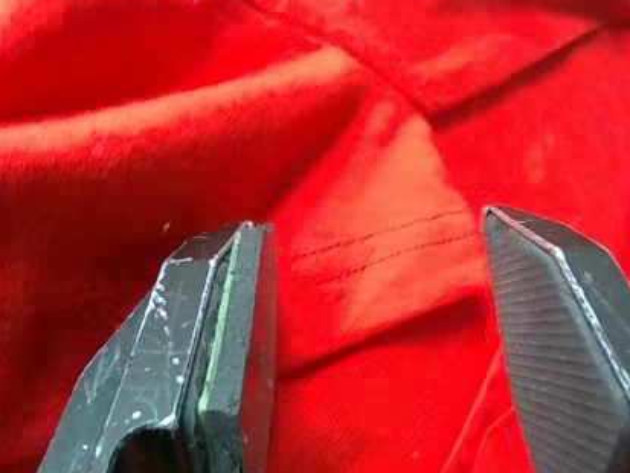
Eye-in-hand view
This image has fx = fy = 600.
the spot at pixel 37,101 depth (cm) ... 7.9
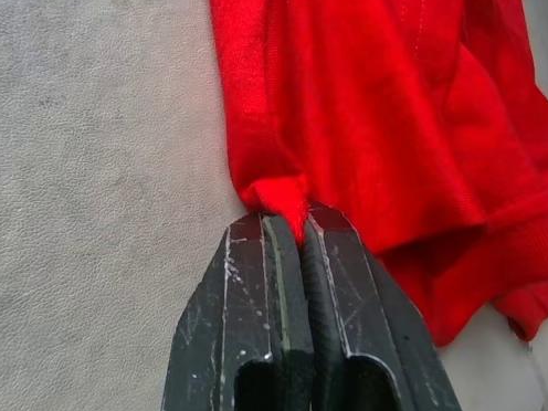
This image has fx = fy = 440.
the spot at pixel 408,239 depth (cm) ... 10.9
